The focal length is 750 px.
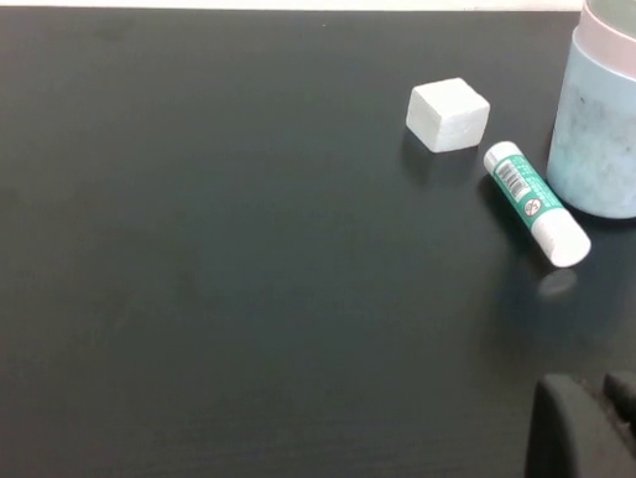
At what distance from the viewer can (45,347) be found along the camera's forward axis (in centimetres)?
32.1

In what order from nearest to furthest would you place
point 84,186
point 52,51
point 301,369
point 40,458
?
point 40,458
point 301,369
point 84,186
point 52,51

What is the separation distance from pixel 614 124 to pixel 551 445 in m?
0.317

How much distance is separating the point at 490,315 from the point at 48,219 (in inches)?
8.96

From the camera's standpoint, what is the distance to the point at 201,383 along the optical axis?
314 millimetres

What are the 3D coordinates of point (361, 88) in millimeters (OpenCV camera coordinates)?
(31, -106, 532)

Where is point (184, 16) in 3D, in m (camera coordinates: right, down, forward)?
(-0.106, -0.177, 0.599)

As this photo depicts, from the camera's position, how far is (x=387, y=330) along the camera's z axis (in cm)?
34.8

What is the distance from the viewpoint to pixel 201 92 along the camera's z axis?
0.507m

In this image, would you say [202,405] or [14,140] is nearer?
[202,405]

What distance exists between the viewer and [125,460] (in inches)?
11.12

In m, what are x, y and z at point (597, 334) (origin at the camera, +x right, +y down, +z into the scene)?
(0.131, 0.045, 0.358)

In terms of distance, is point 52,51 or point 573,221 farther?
point 52,51

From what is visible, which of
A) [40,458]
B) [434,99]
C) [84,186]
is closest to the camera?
[40,458]

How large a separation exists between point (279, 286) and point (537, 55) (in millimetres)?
347

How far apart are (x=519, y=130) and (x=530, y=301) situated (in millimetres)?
169

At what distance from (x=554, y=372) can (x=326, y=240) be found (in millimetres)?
130

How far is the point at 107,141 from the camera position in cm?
45.0

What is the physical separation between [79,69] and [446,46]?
0.279 metres

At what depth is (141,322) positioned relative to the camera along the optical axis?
1.108 ft

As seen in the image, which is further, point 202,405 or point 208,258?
point 208,258

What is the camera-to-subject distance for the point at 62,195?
1.329 feet

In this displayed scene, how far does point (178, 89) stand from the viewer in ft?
1.664
